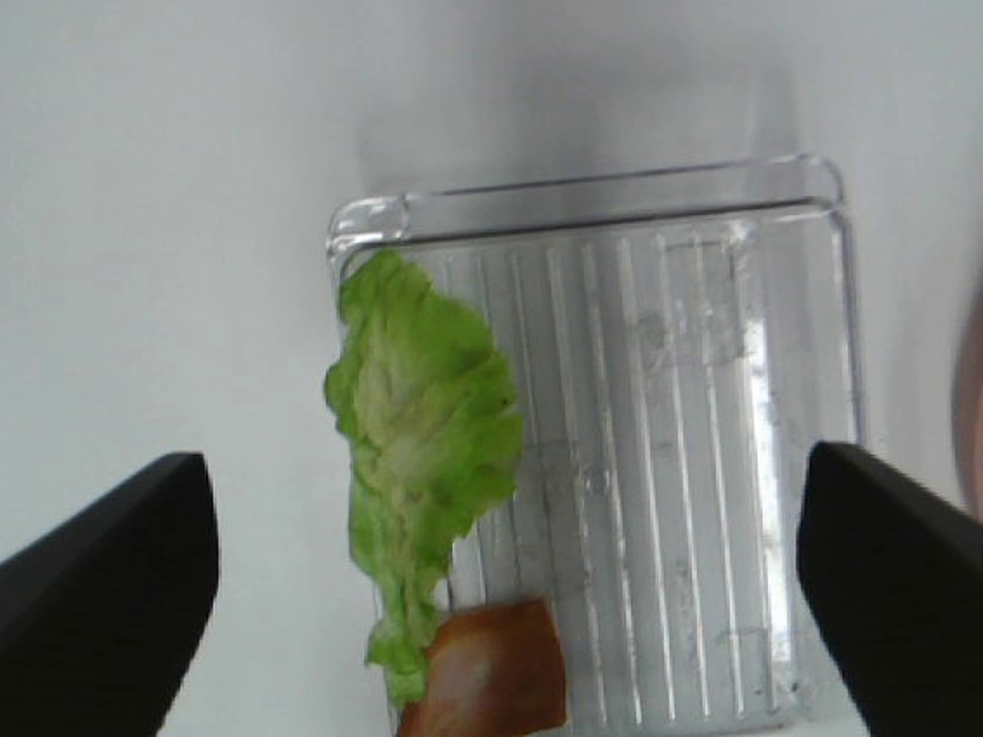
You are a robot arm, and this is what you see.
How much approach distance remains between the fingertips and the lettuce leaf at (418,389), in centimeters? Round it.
Roughly 12 cm.
